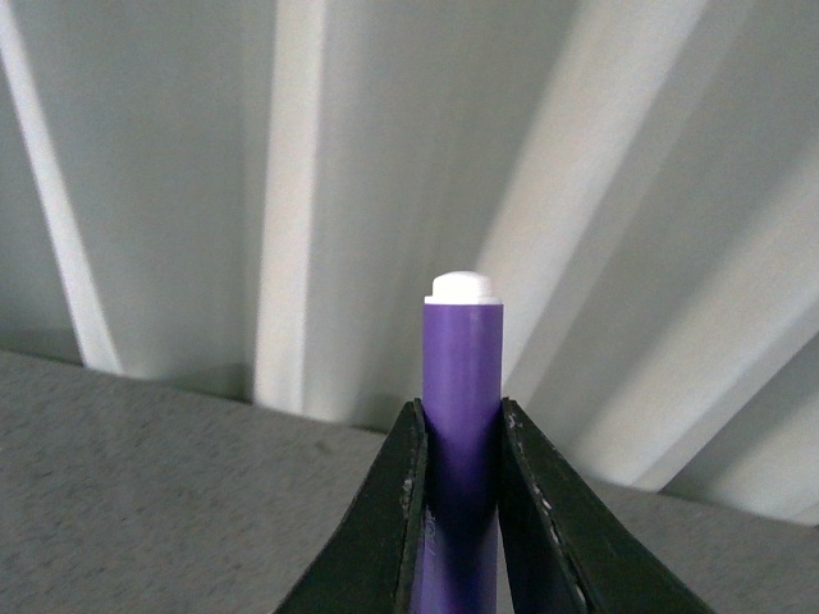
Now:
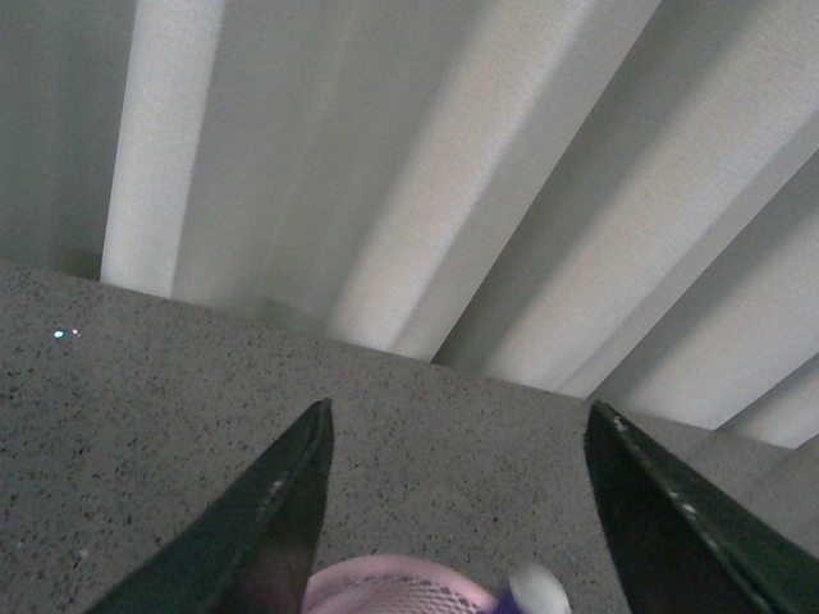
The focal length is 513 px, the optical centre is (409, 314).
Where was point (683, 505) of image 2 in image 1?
on the gripper
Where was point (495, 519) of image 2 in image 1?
out of view
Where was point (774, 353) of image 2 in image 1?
out of view
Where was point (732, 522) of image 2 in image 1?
on the gripper
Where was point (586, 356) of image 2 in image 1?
out of view
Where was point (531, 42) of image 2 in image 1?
[781, 289]
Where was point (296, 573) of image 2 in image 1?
on the gripper
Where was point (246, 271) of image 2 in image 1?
hidden
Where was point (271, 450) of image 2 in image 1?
on the gripper
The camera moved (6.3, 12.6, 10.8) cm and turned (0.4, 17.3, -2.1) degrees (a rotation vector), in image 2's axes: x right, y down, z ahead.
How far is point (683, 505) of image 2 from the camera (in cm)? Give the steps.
In image 1: it moves with the camera, so can't triangulate
Depth by eye ≈ 7.0 cm
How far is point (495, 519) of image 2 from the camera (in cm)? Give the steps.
In image 1: out of view, so can't triangulate
Depth by eye ≈ 29.8 cm
